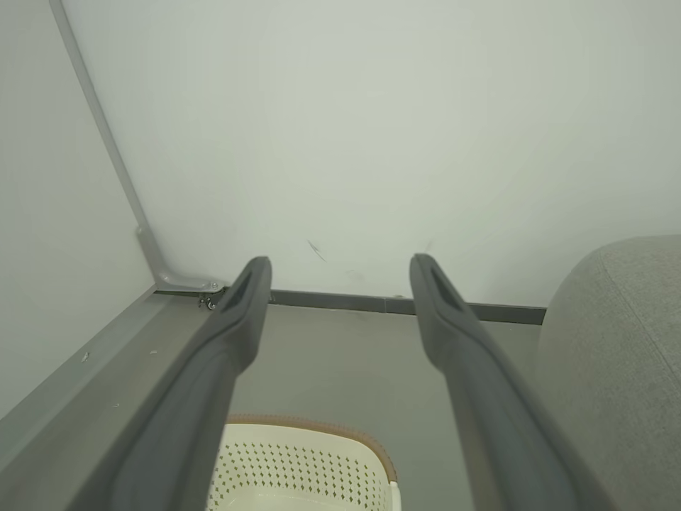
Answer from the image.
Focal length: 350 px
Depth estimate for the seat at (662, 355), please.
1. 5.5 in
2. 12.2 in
2
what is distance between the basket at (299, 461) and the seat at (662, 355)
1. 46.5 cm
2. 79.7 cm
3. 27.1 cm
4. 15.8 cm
1
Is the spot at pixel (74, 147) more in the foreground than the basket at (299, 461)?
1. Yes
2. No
2
